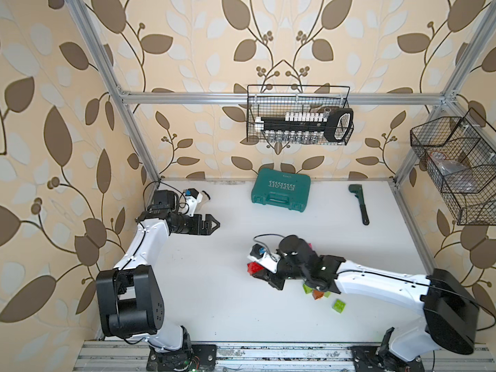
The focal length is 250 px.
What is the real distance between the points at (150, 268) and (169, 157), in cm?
81.4
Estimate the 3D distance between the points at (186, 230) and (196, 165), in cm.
51.5
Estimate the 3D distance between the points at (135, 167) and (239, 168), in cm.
45.7
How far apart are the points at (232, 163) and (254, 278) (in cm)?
60.2
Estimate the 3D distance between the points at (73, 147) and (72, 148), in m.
0.006
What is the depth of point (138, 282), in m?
0.448
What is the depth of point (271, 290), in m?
0.715
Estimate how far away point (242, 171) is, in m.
1.221
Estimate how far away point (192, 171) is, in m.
1.242
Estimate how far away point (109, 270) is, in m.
0.459
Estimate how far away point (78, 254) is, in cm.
75.2
